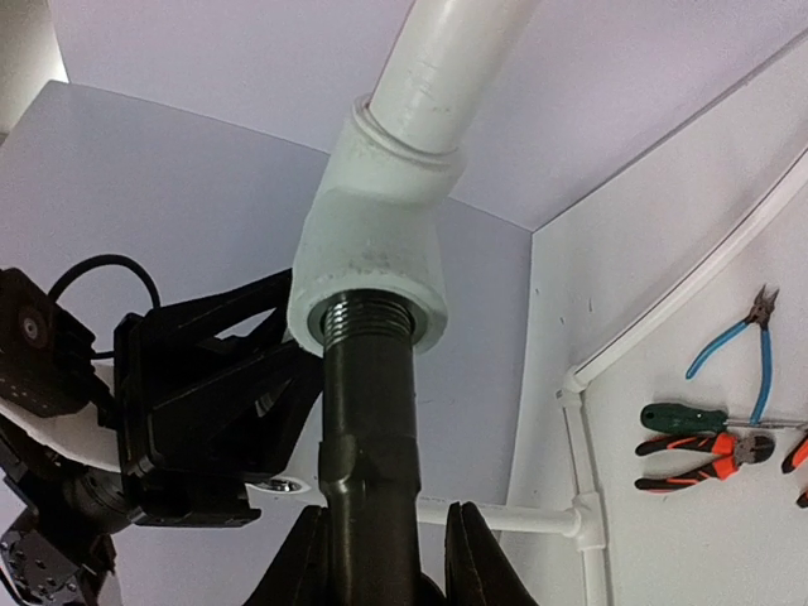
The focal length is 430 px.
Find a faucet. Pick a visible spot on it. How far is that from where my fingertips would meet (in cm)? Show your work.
Where the fingertips would meet: at (392, 525), depth ≈ 9.3 cm
Faucet: at (369, 429), depth ≈ 7.6 cm
Forward = object depth − fingertip depth = 7.6 − 9.3 = -1.7 cm
Right of the fingertips ≈ -0.4 cm
Down from the fingertips ≈ -2.9 cm
Total distance = √(forward² + right² + down²) = √((-1.7)² + (-0.4)² + (-2.9)²) = 3.4 cm
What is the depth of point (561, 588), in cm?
43.1
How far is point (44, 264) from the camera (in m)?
0.482
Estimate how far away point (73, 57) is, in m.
0.510
